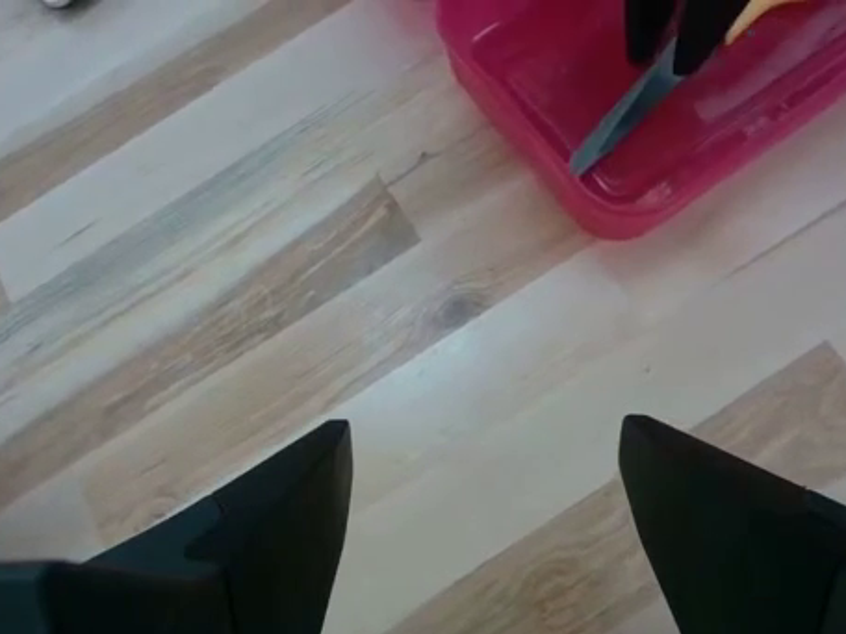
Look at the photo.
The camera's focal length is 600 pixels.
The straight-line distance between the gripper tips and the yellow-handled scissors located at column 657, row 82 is 0.223 meters.
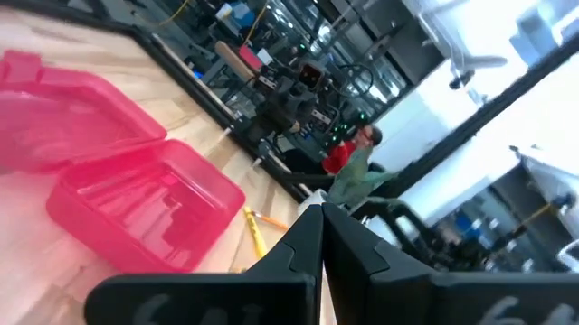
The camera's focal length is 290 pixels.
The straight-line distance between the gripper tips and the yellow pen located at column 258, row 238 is 0.382 meters.
